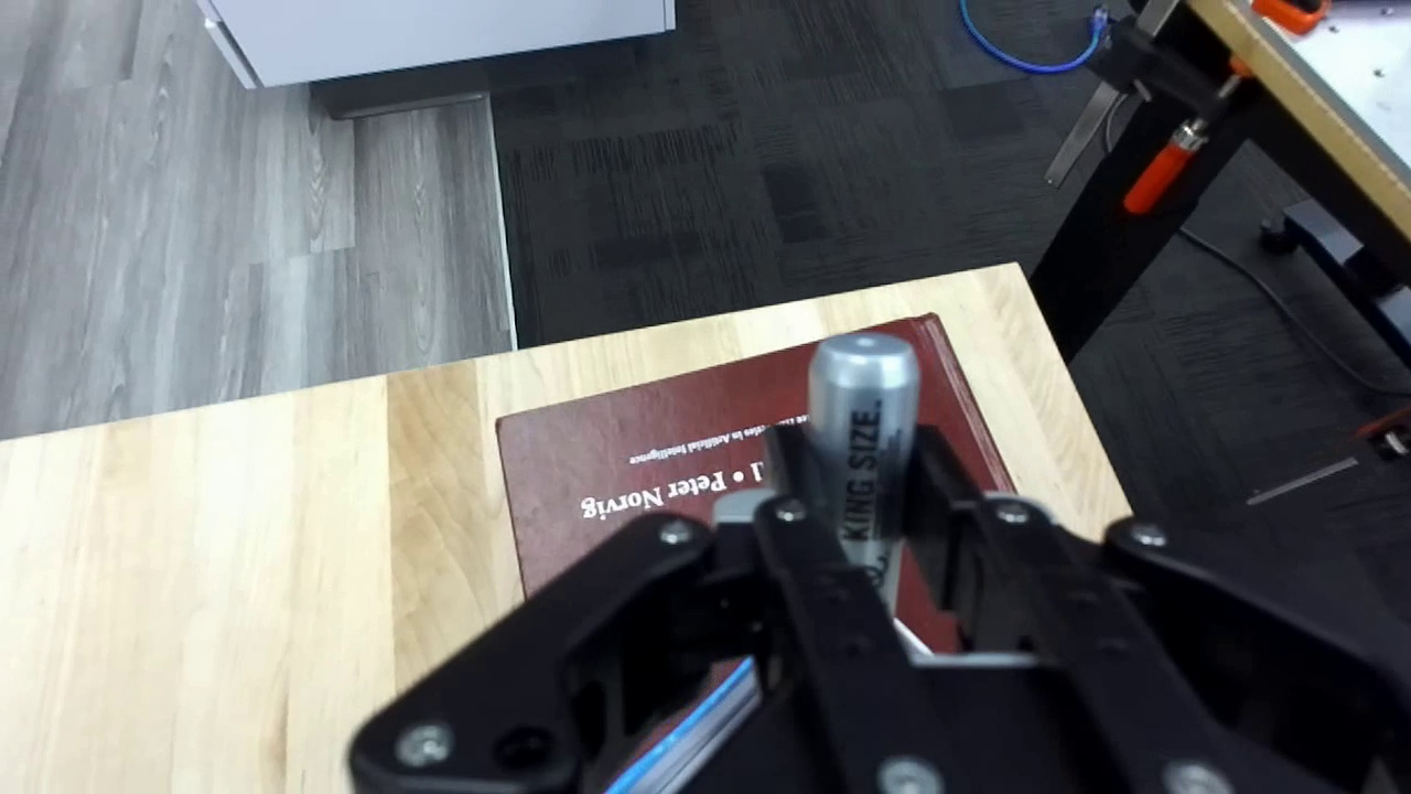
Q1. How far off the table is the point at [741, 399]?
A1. It's 3.7 cm up.

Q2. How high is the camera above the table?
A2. The camera is at 34.2 cm.

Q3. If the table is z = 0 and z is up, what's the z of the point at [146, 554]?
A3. Its height is 0.0 cm.

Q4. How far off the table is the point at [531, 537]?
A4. It's 3.8 cm up.

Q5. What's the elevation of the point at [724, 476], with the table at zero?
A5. It's 3.8 cm up.

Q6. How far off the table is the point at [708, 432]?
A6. Its height is 3.7 cm.

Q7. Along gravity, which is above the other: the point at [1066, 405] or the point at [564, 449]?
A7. It's the point at [564, 449].

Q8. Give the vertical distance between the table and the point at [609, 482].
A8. Its height is 3.8 cm.

